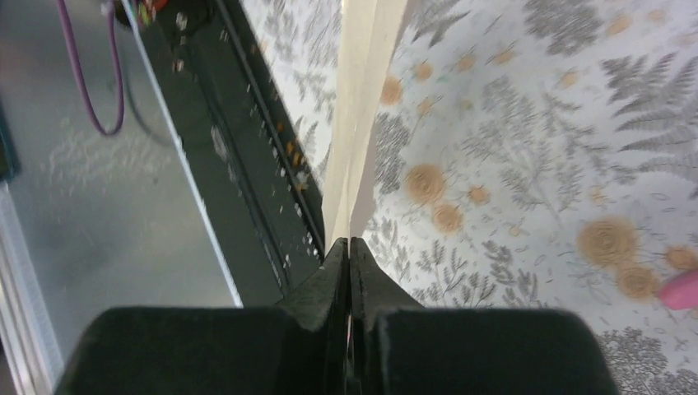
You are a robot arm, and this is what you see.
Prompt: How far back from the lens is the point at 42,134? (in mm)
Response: about 543 mm

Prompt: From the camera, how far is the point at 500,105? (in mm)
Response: about 343 mm

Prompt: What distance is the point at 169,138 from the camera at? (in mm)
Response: about 466 mm

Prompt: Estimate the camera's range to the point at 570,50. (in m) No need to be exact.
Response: about 0.32 m

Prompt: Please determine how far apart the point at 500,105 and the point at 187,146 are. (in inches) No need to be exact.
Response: about 15 in

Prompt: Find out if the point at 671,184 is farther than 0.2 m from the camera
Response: yep

